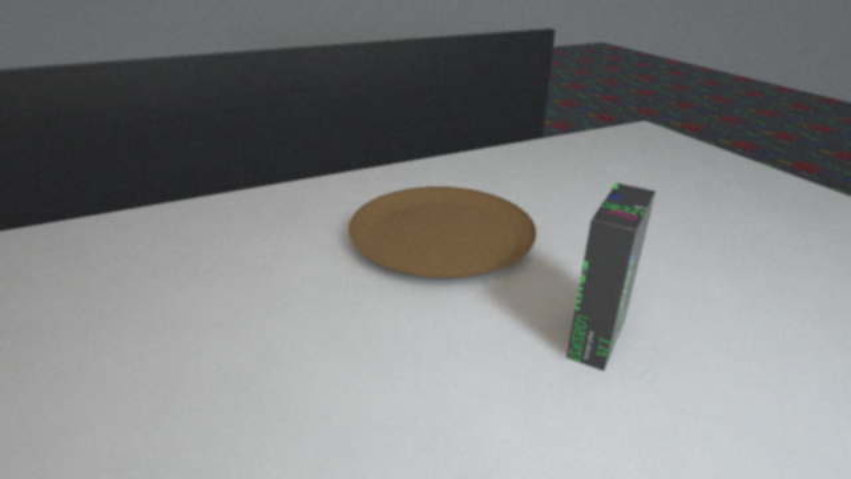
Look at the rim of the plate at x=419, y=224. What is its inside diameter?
7.9 inches
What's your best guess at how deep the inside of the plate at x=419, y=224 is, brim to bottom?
0.5 inches
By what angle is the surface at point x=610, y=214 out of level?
0 degrees
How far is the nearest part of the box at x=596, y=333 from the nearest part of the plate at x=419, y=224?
3.3 inches
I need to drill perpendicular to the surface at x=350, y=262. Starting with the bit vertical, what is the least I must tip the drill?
0 degrees
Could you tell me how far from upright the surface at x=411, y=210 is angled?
88 degrees
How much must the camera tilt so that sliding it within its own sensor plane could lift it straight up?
30 degrees
